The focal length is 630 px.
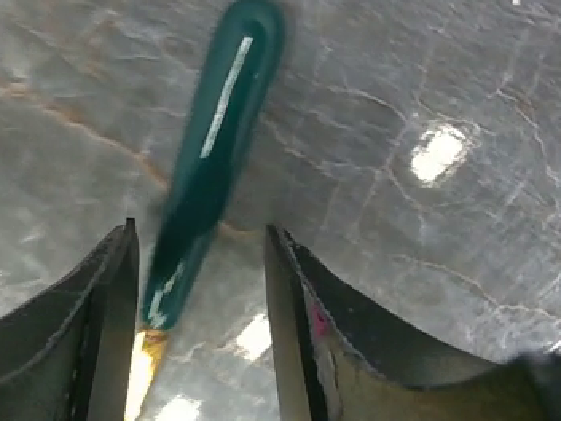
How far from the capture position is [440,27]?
134mm

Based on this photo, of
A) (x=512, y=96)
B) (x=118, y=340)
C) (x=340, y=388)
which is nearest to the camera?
(x=340, y=388)

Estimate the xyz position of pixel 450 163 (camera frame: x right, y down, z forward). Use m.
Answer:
(0.038, -0.011, 0.145)

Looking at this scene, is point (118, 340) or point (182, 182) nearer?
point (118, 340)

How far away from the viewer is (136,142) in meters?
0.151

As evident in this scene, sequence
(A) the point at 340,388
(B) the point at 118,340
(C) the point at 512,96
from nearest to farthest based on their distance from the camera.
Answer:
(A) the point at 340,388 < (B) the point at 118,340 < (C) the point at 512,96

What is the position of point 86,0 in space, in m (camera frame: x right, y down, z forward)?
(-0.045, -0.049, 0.139)

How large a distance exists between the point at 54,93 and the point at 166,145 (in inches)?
1.22

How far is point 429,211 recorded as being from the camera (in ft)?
0.492

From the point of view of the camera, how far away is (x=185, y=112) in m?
0.146

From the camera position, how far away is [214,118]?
0.138m

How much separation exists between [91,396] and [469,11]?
0.105 m

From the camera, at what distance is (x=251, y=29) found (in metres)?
0.130

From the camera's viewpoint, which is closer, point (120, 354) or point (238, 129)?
point (120, 354)

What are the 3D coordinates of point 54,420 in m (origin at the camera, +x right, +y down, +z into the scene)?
(-0.024, 0.022, 0.067)

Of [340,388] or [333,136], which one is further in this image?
[333,136]

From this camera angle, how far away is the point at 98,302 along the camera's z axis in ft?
0.315

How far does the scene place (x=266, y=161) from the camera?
0.489ft

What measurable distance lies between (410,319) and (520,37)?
2.80 inches

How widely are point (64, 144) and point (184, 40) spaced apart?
4.2cm

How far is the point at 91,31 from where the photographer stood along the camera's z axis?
0.463 ft

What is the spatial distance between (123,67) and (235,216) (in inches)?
1.78

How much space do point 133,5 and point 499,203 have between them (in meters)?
0.095
